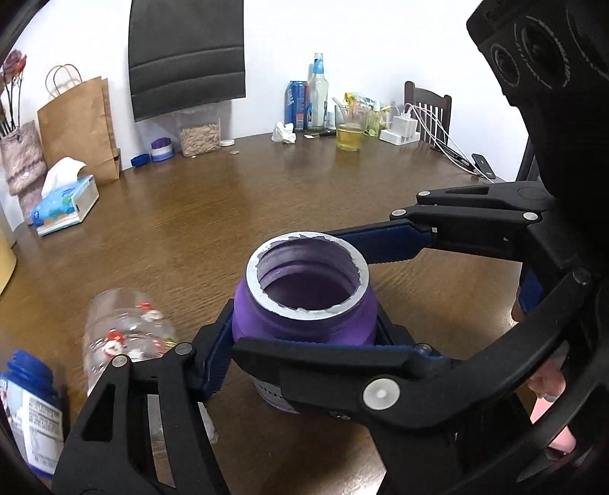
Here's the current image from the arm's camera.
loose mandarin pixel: No loose mandarin in view.
can see the wooden table: True.
range to the surface at (432, 158): 56.4 centimetres.
the surface at (224, 302) ↔ the purple jar at (305, 312) distance: 13.4 centimetres.
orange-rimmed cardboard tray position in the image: Not in view.
